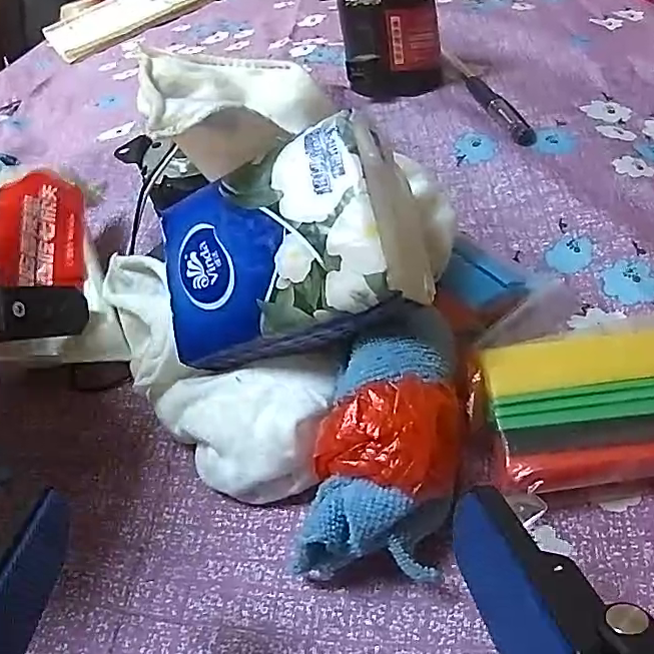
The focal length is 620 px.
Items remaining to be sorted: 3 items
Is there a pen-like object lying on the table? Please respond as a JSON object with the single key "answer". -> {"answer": "yes"}
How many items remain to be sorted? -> 3 items
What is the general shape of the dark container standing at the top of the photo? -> The dark container is roughly cylindrical.
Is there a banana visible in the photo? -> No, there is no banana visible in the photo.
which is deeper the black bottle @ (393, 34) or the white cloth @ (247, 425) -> the black bottle
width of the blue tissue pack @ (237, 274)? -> 0.075 m
